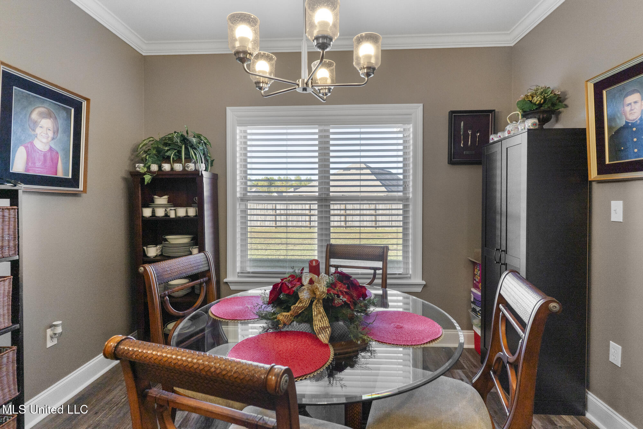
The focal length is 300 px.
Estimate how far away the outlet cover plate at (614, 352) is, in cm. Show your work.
Edge pixels: (610, 341), (619, 367)
Real span ≈ 15.6 cm
Apparent span = √((619 - 610)² + (367 - 341)²) = 28 px
Depth = focal length × real span / apparent span = 300 × 15.6 / 28 = 167.1 cm
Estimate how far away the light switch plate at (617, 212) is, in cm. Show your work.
Edge pixels: (616, 200), (616, 221)
Real span ≈ 11.9 cm
Apparent span = 221 - 200 = 21 px
Depth = focal length × real span / apparent span = 300 × 11.9 / 21 = 170.0 cm
